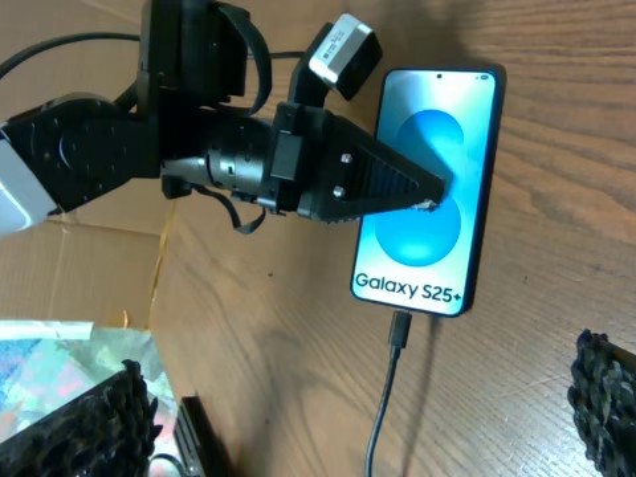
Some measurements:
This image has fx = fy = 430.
Q1. How far laterally do the gripper fingers have to travel to be aligned with the phone @ (419, 245) (inches)? Round it. Count right as positive.
A1. 2

Q2. The phone @ (419, 245) — how far ahead of the fingertips along the approach axis (inches)? Round it.
A2. 7

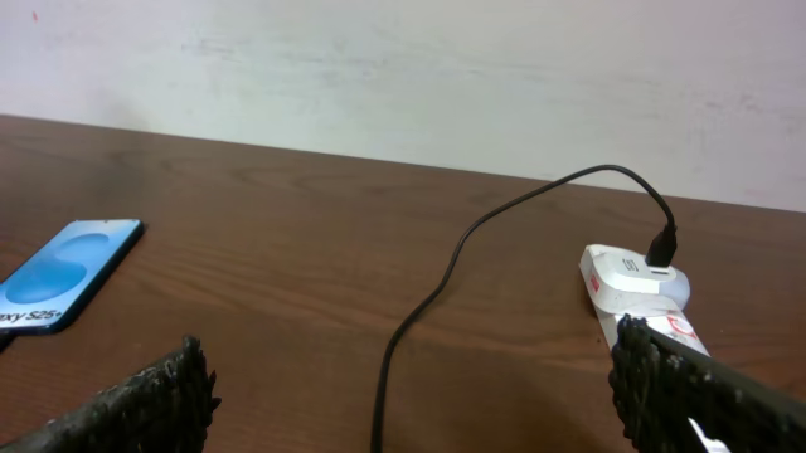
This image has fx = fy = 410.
Q3. How far laterally do the gripper fingers have to travel to be aligned with the phone @ (48, 290) (inches)? Round it. Use signs: + is right.
A3. -11

Q4. The phone @ (48, 290) — how far ahead of the fingertips along the approach axis (inches)? Round it.
A4. 8

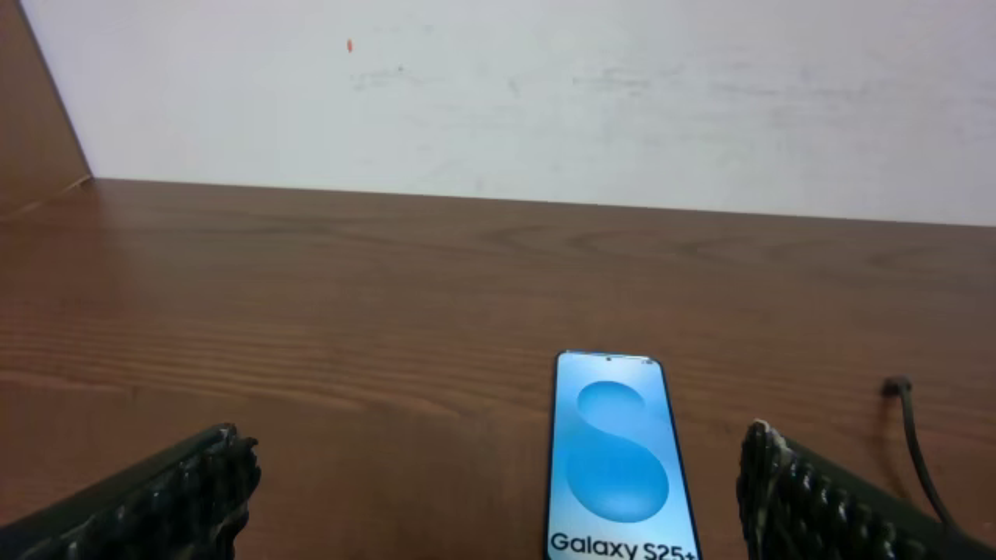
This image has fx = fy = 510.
Q5. The phone @ (620, 515) — how far ahead of the fingertips along the approach axis (inches)? Round it.
A5. 4

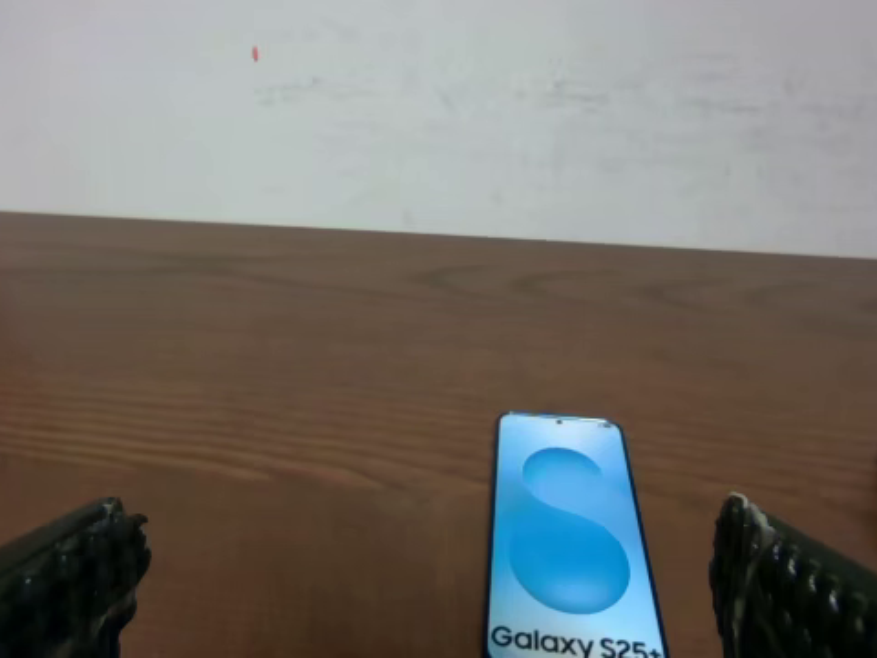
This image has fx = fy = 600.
Q6. The phone @ (572, 605) — how far ahead of the fingertips along the approach axis (inches)? Round it.
A6. 4

